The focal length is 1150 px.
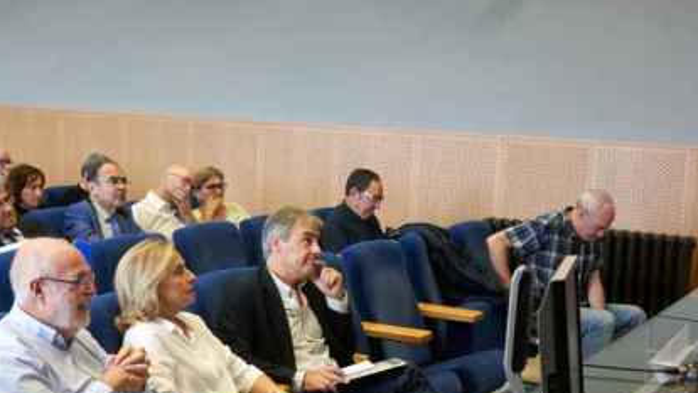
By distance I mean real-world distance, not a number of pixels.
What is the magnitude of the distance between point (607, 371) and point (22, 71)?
8.32 metres

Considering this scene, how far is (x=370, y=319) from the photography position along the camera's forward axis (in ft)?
15.5

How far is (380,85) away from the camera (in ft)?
27.8

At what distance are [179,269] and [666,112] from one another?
190 inches

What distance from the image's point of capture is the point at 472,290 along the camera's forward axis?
5760mm

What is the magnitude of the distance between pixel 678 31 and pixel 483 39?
135 cm

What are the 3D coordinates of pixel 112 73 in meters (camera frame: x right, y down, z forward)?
(-1.98, -1.02, 9.82)

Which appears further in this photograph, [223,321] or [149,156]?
[149,156]

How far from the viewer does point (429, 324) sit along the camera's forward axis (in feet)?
16.6

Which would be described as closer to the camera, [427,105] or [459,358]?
[459,358]

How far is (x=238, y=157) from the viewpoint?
9109 millimetres

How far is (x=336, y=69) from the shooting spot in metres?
8.66

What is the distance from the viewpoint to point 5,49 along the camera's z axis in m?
10.4

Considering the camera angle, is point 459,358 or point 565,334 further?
point 459,358

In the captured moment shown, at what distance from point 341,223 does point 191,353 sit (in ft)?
10.6

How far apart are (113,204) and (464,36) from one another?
2820 millimetres

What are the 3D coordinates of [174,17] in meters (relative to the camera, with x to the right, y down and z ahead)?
(-1.39, -1.41, 9.41)

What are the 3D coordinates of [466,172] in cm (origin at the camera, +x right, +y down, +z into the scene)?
(83, -16, 812)

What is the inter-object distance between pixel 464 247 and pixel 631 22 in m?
2.34

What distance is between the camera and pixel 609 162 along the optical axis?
24.9 ft

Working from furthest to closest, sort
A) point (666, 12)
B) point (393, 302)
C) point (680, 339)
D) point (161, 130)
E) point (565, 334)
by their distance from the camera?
1. point (161, 130)
2. point (666, 12)
3. point (393, 302)
4. point (680, 339)
5. point (565, 334)

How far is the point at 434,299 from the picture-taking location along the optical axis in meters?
5.18

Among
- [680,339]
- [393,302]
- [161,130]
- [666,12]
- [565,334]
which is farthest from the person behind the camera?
[161,130]
